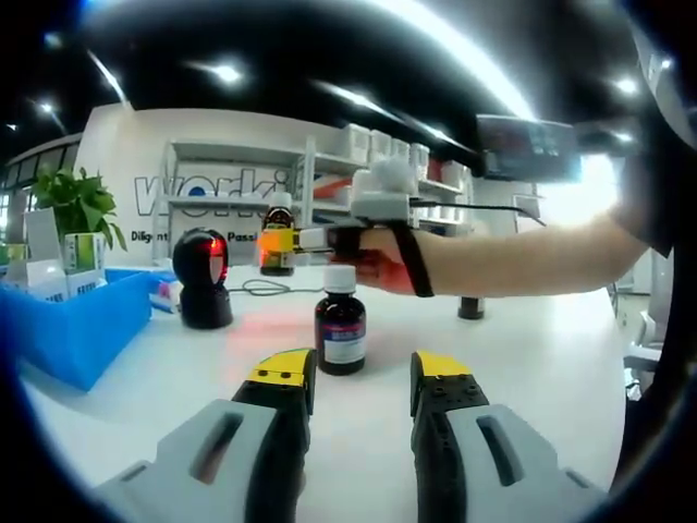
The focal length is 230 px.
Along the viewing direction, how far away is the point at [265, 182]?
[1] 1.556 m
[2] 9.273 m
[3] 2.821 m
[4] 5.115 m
1
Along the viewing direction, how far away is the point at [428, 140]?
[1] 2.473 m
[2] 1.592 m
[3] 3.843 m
1
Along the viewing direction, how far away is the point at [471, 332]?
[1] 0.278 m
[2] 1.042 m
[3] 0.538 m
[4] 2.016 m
1
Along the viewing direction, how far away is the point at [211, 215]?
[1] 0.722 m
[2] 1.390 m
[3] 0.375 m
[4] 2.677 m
2
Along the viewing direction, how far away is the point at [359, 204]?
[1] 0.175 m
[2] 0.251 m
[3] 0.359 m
2
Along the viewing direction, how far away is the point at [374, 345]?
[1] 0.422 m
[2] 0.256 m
2
